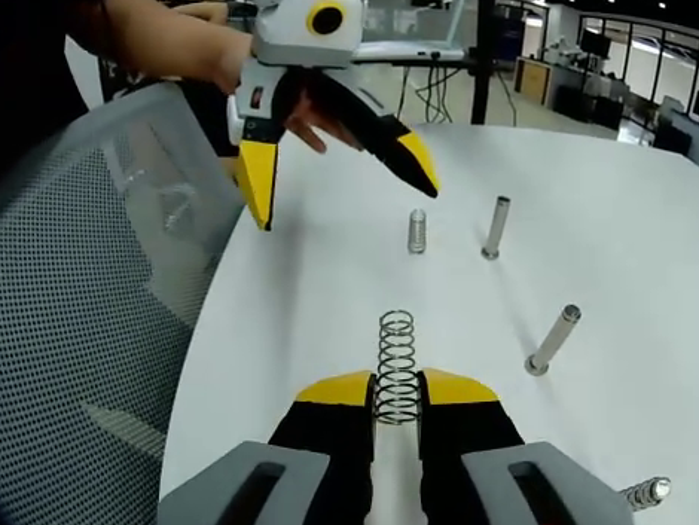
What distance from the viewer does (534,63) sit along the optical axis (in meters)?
3.539

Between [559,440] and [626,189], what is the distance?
45.7 cm

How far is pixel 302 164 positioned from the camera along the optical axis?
0.424m

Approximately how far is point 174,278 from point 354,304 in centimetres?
15.5

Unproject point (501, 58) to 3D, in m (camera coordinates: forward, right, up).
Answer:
(4.222, 2.624, 3.589)

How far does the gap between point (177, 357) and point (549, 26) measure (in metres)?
6.843

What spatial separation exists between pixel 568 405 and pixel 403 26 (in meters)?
5.708

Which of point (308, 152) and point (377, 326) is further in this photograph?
point (308, 152)

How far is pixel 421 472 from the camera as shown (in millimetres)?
136

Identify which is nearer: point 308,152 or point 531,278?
point 531,278

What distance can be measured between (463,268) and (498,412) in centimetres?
19.1

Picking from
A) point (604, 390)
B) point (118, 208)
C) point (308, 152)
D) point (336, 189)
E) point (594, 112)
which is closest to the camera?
point (604, 390)

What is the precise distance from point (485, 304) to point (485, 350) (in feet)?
0.141

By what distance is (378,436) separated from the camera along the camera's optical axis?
15.4cm

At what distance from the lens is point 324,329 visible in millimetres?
214

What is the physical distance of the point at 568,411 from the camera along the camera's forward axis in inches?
5.71

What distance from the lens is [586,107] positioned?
11.057 feet

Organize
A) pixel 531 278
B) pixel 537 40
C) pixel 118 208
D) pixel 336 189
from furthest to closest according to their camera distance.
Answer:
pixel 537 40 → pixel 336 189 → pixel 531 278 → pixel 118 208

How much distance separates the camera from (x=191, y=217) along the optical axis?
0.272 metres

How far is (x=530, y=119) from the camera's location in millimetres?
3253

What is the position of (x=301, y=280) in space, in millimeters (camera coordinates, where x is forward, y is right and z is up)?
(251, -39, -14)

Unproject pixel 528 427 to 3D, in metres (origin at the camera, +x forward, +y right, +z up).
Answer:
(0.144, 0.100, -0.100)

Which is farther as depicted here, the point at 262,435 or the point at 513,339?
the point at 513,339
